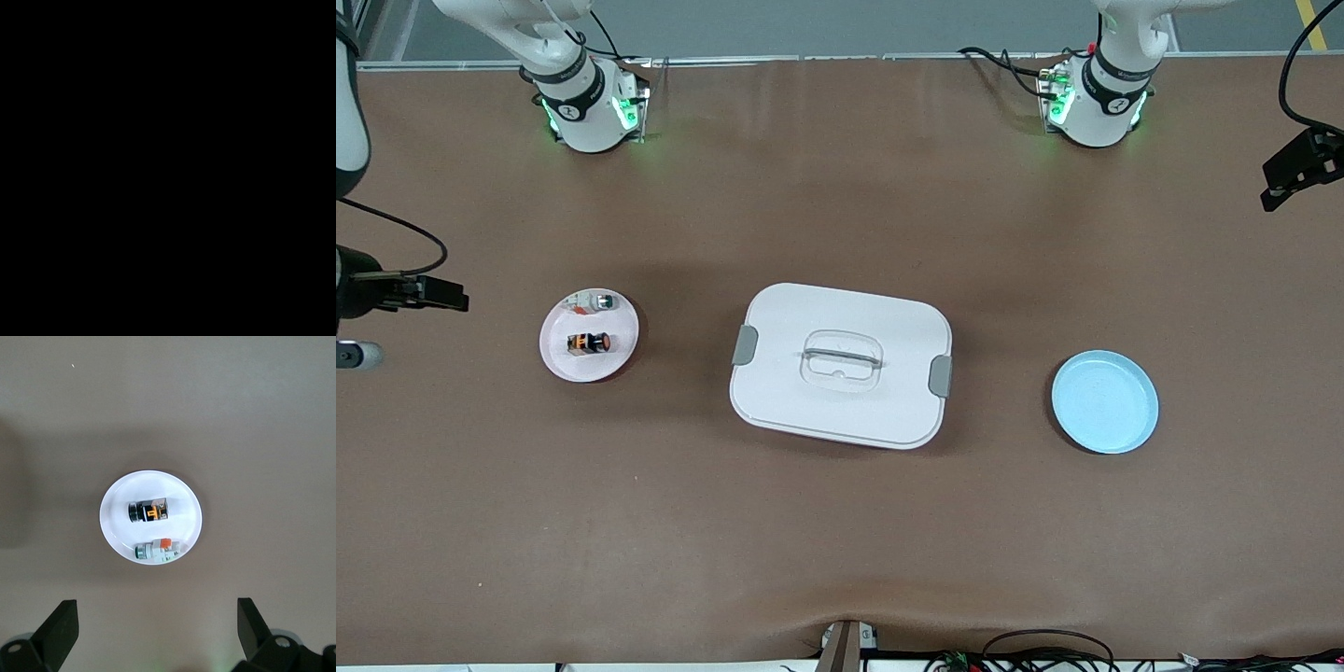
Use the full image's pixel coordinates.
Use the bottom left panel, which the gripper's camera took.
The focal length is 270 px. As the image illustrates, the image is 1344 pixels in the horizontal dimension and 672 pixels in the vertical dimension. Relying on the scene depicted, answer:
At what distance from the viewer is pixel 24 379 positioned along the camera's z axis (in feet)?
1.432

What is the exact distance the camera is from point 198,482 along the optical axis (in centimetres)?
48.0

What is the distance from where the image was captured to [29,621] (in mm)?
604

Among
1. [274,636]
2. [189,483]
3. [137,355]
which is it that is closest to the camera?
[274,636]

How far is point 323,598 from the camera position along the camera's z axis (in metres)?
0.549

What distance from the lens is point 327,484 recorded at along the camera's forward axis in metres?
0.468

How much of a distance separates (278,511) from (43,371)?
1.510ft

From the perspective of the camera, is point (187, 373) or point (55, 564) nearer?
point (187, 373)

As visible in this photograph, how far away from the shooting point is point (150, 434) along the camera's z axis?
456mm

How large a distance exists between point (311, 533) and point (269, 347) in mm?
330

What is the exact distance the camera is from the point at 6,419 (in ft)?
1.505

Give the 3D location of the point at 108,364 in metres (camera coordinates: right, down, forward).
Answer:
(-0.092, -0.218, 0.422)

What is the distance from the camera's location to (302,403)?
0.427m

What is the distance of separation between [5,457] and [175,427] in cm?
30.5

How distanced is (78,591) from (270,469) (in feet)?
1.478

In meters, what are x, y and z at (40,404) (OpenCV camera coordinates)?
(-0.210, -0.164, 0.448)

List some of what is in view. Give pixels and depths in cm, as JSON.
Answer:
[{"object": "switch", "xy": [157, 550], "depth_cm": 49.0}]

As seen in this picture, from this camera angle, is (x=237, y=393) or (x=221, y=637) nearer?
(x=237, y=393)
